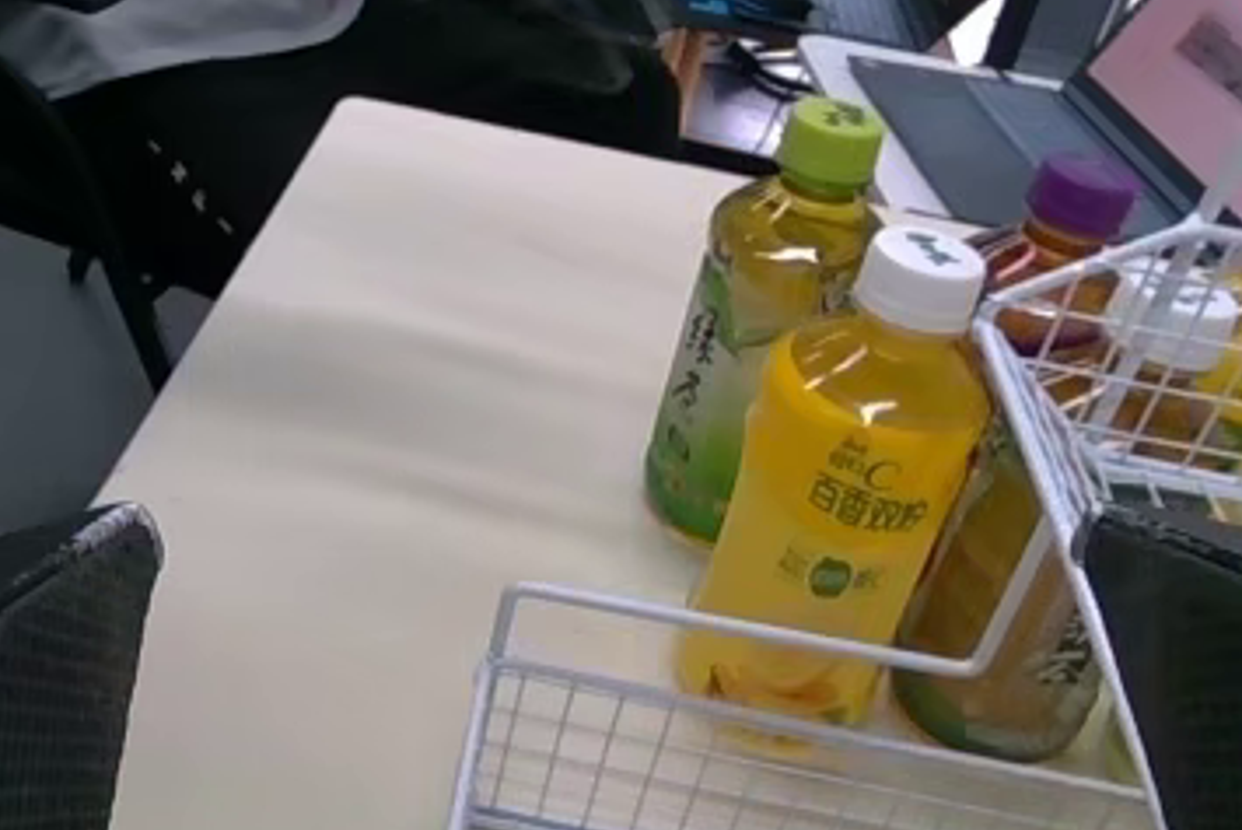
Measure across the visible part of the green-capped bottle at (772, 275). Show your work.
Real size ≈ 15.1 cm
Endpoints: (669, 528), (842, 106)
Size in the image = √((842 − 669)² + (528 − 106)²) = 456 px
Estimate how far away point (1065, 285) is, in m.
0.262
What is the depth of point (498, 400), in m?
0.518
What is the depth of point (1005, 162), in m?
1.119
